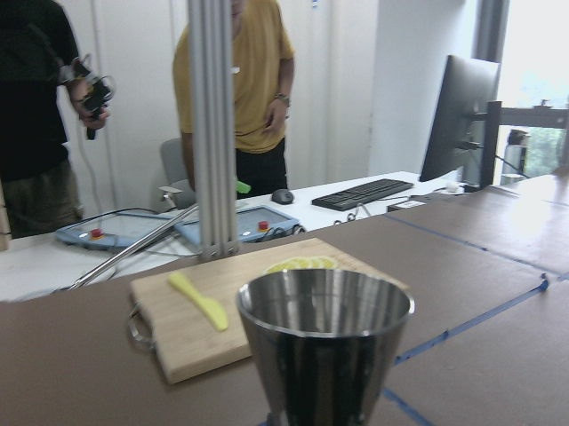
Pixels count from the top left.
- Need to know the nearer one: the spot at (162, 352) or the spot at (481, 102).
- The spot at (162, 352).
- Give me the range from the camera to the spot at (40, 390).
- 41.7cm.
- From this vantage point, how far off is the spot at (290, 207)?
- 140.4cm.
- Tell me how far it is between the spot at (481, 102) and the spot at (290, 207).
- 67.7cm.
